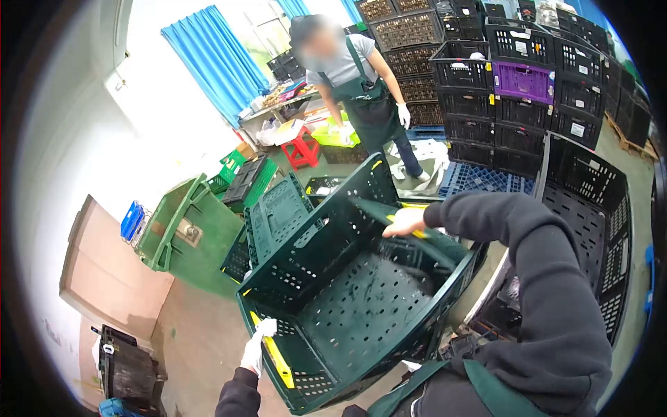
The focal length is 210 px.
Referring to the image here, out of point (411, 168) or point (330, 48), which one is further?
point (411, 168)

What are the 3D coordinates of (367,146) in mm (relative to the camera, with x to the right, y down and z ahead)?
(165, -441, 1432)

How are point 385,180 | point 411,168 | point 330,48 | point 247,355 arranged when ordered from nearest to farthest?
point 247,355, point 385,180, point 330,48, point 411,168

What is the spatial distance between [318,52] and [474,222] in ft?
3.775

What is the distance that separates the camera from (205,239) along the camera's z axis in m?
1.203

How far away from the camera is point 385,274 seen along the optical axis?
67.3 cm

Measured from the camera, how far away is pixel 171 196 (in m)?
1.457

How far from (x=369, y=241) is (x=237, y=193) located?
1417 millimetres

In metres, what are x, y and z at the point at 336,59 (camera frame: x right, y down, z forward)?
(-0.035, -0.784, 0.908)

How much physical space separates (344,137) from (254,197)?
3.361 ft

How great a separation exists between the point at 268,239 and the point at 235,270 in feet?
1.327

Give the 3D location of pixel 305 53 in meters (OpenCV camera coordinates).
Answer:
(-0.217, -0.891, 0.965)

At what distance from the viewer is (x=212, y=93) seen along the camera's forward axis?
2259mm

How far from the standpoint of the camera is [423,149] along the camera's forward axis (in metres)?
1.801

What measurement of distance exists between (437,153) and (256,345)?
184.5 centimetres

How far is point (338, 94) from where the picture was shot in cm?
107.2

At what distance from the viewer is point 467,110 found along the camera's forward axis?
3.477ft

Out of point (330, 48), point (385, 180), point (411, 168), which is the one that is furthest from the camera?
point (411, 168)

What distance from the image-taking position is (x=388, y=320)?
57.3cm

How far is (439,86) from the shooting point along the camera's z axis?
1.034 metres

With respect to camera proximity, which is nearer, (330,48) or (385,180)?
(385,180)

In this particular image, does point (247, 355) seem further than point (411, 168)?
No

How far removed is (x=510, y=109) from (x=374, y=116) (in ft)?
2.768
